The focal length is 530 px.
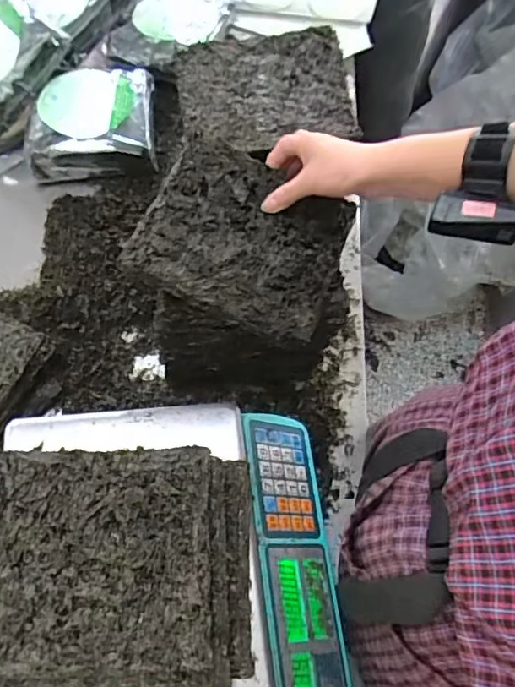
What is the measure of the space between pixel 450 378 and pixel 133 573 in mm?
1406

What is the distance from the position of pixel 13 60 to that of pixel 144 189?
0.278 meters

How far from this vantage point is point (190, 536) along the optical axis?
435 millimetres

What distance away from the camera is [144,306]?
765 millimetres

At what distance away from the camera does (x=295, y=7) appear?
1.147 meters

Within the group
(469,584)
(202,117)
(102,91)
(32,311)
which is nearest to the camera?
(469,584)

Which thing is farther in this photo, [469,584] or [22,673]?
[22,673]

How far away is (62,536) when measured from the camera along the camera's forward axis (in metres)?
0.418

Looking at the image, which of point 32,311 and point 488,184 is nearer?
point 488,184

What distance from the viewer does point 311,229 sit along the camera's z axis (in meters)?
0.570

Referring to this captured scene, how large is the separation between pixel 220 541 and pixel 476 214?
0.351 m

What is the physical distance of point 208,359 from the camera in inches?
25.78

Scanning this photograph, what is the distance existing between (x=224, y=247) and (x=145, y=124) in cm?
45.2

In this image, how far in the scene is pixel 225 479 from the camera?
1.581 ft

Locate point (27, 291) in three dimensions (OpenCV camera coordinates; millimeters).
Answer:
(-349, -77, 776)

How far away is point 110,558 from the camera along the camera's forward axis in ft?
1.370

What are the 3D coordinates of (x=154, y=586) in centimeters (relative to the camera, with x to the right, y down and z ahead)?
(-8.5, 20.0, 41.6)

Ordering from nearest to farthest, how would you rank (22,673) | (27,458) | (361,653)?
(22,673) < (27,458) < (361,653)

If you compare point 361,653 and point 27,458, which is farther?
point 361,653

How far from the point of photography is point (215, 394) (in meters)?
0.729

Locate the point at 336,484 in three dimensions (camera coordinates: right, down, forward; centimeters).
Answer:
(9.8, 18.2, 67.4)

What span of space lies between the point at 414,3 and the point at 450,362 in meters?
0.949

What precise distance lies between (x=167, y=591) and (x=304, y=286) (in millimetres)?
313
